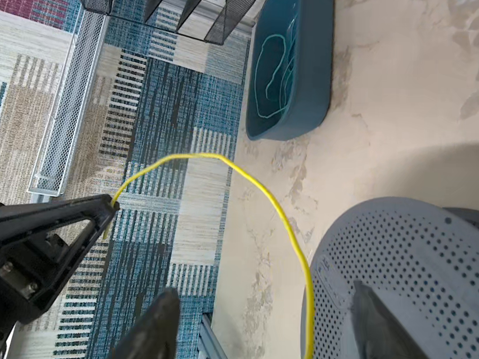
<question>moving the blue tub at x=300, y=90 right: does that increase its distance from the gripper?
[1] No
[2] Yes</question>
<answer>2</answer>
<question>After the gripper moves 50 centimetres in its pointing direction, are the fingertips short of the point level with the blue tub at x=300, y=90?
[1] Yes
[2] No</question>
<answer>2</answer>
